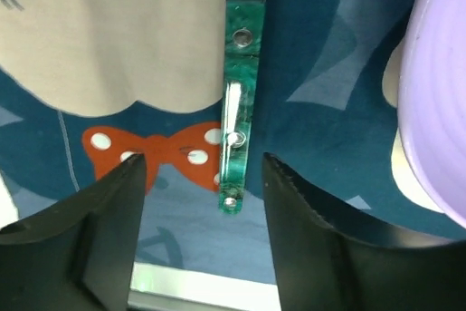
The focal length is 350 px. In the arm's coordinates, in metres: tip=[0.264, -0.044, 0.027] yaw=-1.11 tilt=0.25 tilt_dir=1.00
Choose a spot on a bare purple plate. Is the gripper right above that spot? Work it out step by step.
Bare purple plate: pixel (442, 91)
Where the gripper would land: (206, 143)
Error right in the picture ~ 0.079 m
Error up in the picture ~ 0.044 m
Picture right, in the arm's axes = (cos(yaw), sin(yaw)) = (cos(-1.11), sin(-1.11)) = (0.445, -0.896)
Picture up, in the arm's axes = (-sin(yaw), cos(yaw)) = (0.896, 0.445)
Move = error right * picture right + error up * picture up = 0.079 * (0.445, -0.896) + 0.044 * (0.896, 0.445) = (0.075, -0.051) m
New position = tip + move = (0.264, -0.044) + (0.075, -0.051) = (0.339, -0.095) m
Length of the move = sqrt(0.075**2 + (-0.051)**2) = 0.091 m
Lined up (within 0.02 m)? 0.091 >= 0.02, so no
